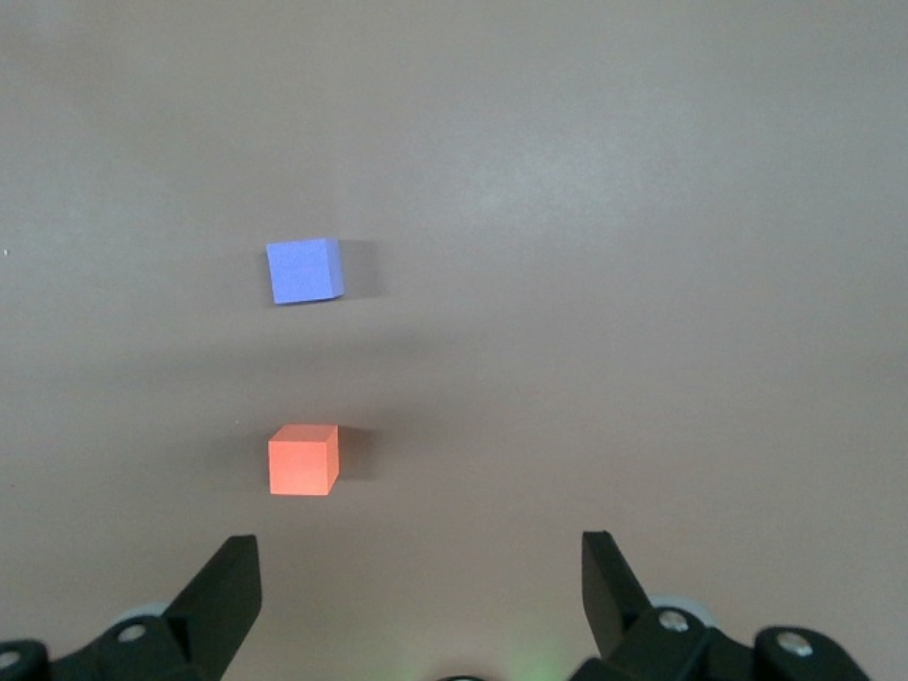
How far should I advance the hand so its fingertips are level with the orange block located at x=304, y=461?
=> 408 mm.
Would the gripper have to move left or right to meet the orange block located at x=304, y=461?
=> Left.
